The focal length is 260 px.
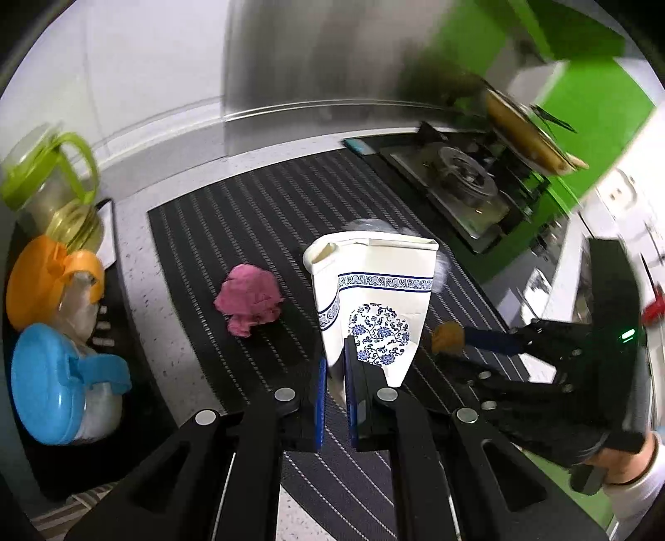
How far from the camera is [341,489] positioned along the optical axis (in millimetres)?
160

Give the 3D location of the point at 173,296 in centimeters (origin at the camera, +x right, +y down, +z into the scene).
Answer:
(-14.9, 1.3, 20.1)

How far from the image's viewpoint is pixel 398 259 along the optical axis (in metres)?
0.126

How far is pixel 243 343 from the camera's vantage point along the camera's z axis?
0.655 feet

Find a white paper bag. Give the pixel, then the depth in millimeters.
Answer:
(373,299), 133 millimeters

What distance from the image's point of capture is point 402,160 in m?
0.370

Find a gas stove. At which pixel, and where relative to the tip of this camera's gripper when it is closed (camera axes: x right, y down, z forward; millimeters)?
(461,179), offset (191, -190, 202)

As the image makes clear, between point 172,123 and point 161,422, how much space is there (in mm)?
310

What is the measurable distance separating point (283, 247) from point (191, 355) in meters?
0.136

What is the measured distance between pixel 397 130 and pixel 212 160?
364mm

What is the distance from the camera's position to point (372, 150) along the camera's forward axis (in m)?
0.370

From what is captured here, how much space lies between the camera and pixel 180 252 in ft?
0.727

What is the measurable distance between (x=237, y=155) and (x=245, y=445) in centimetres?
35.3

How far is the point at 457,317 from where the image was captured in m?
0.266

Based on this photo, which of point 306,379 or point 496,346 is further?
point 496,346

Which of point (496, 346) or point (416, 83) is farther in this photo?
point (416, 83)

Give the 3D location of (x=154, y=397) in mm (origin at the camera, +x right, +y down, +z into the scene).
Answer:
(-148, 95, 155)

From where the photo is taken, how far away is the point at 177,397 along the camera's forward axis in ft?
0.536

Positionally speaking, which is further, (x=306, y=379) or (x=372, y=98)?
(x=372, y=98)

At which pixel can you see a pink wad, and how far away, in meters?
(249, 304), 0.184 meters

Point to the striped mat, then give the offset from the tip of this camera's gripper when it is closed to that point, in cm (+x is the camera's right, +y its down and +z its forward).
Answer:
(249,216), offset (-9.3, -10.6, 13.0)
